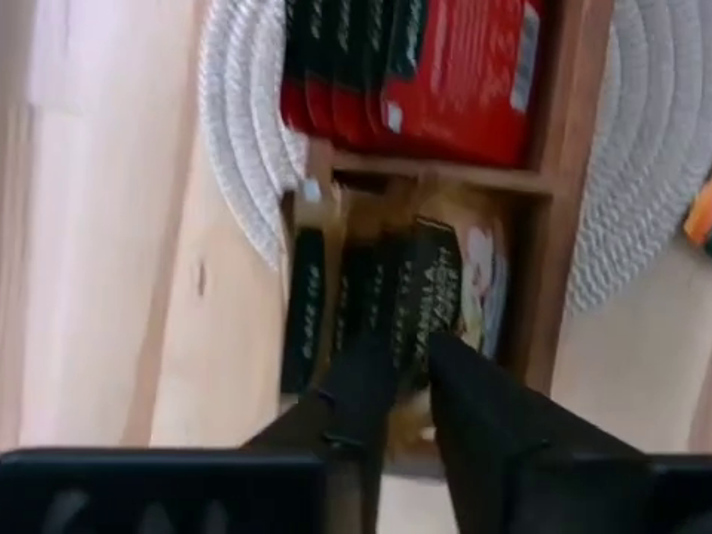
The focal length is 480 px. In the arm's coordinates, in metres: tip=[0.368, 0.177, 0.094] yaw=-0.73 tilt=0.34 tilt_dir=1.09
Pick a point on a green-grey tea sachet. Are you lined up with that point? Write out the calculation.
Green-grey tea sachet: pixel (432, 282)
Spot straight below the gripper: (417, 355)
Offset right in the picture ~ 0.004 m
Offset up in the picture ~ 0.015 m
Picture right, in the arm's axes = (cos(yaw), sin(yaw)) = (cos(-0.73), sin(-0.73)) = (0.745, -0.667)
Picture up, in the arm's axes = (-sin(yaw), cos(yaw)) = (0.667, 0.745)
Move = offset right * picture right + offset up * picture up = 0.004 * (0.745, -0.667) + 0.015 * (0.667, 0.745) = (0.013, 0.009) m
Goal = tip + move = (0.368, 0.177) + (0.013, 0.009) = (0.381, 0.186) m
Distance to move = sqrt(0.013**2 + 0.009**2) = 0.016 m
Lined up (within 0.02 m)? 0.016 < 0.02, so yes
